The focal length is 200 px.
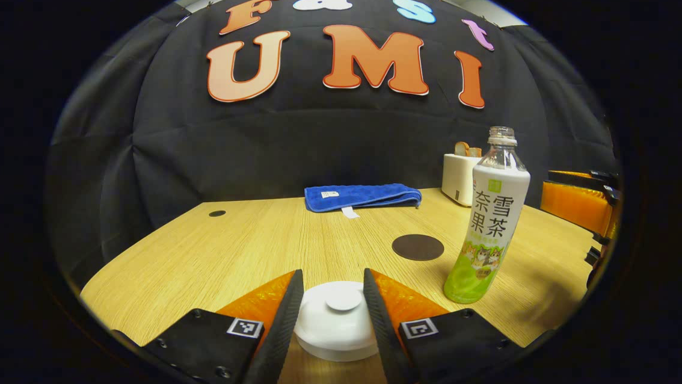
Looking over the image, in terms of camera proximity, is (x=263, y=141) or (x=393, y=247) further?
(x=263, y=141)

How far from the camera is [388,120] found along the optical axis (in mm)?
549

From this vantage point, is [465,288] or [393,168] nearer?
[465,288]

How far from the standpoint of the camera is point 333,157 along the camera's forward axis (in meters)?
0.591

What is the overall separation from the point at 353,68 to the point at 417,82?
20.6 centimetres

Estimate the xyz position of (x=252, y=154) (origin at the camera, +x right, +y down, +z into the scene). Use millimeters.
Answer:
(-281, -135, 556)

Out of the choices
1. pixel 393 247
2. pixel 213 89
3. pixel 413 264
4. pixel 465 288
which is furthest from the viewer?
pixel 213 89

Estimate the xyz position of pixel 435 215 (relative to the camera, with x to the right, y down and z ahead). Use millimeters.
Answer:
(238, 67, 438)

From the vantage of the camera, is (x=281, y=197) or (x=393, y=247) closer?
(x=393, y=247)

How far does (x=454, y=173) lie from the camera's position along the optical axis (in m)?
0.502

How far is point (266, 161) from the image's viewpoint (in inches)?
22.61

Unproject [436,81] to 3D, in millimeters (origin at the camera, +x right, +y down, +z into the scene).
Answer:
(323, -414, 480)

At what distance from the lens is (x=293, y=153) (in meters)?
0.574

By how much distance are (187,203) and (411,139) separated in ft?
2.703

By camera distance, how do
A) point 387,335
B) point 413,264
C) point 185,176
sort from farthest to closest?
1. point 185,176
2. point 413,264
3. point 387,335

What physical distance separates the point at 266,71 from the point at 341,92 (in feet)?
0.823

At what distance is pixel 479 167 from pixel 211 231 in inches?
19.99

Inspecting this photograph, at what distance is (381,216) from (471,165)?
0.293m

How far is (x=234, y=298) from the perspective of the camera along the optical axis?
18.0 cm

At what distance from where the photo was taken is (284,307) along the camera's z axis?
84 mm

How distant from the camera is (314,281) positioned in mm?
235

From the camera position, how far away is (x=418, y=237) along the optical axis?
13.48 inches

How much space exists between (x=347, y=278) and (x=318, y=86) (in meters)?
0.559
